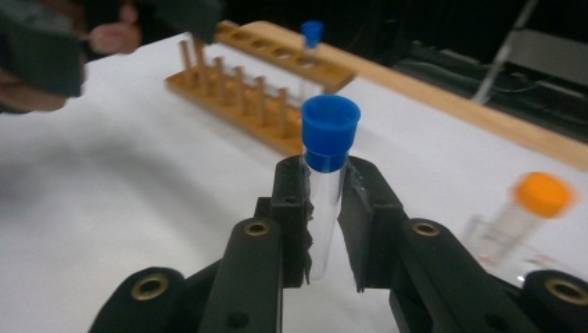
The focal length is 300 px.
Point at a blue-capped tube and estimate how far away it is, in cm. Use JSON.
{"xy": [329, 111], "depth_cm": 6.9}
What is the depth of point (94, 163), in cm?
30.3
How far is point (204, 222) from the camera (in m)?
0.26
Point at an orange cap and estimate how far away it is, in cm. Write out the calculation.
Position in the image: (544, 194)
Opposite edges: (528, 208), (558, 179)
Apparent size = sqrt((558 - 528)^2 + (208 - 179)^2) = 42 px
True size ≈ 2.0 cm
Depth = focal length * true size / apparent size = 300 * 2.0 / 42 = 14.3 cm
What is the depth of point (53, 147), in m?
0.32
